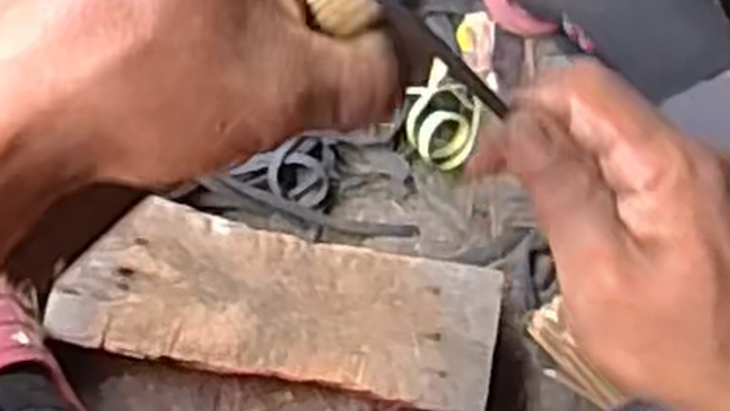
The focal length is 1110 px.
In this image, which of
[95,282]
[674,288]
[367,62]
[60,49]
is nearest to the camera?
[60,49]

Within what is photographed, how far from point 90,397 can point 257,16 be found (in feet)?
1.721

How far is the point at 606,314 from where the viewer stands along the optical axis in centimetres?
35.5

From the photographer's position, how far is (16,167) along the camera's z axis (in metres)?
0.271

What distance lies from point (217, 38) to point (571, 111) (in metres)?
0.128

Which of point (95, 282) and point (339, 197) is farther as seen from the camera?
point (339, 197)

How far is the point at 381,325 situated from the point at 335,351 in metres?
0.037

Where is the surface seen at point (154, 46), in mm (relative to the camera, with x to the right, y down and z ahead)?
(-52, -39, 275)

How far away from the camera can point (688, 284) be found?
0.348 metres

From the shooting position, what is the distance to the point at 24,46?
0.272 metres

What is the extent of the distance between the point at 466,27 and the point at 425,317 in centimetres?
22.4

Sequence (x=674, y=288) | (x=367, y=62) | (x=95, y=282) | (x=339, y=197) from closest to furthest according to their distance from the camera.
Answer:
(x=367, y=62) < (x=674, y=288) < (x=95, y=282) < (x=339, y=197)

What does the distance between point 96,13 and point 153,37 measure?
0.59 inches

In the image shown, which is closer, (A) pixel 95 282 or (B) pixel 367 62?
(B) pixel 367 62

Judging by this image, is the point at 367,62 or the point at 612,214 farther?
the point at 612,214

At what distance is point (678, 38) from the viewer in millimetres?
752

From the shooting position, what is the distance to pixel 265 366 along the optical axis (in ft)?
2.474

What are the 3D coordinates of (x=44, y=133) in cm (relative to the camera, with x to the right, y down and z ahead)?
(-7.9, -1.8, 27.1)

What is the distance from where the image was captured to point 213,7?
0.923 ft

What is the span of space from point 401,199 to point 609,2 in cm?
20.1

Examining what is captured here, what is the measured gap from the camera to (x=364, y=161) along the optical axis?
824 millimetres

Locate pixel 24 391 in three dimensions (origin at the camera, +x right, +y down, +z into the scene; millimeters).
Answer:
(-210, 115, 676)

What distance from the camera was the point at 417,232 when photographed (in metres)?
0.835
